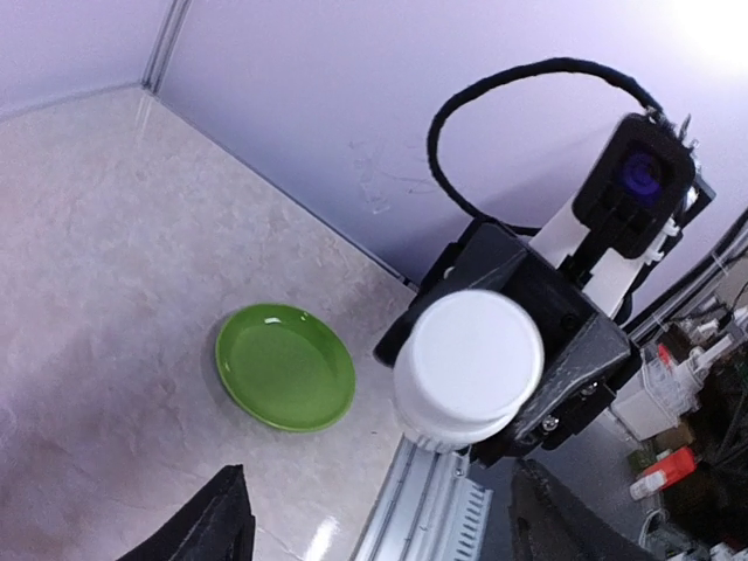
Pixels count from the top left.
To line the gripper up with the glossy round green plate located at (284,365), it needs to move 9.3 centimeters to the left.
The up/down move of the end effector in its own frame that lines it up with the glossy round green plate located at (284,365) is 17.1 centimeters down.
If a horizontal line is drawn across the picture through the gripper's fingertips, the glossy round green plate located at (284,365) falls above it.
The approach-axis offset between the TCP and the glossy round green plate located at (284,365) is 27.0 centimeters.
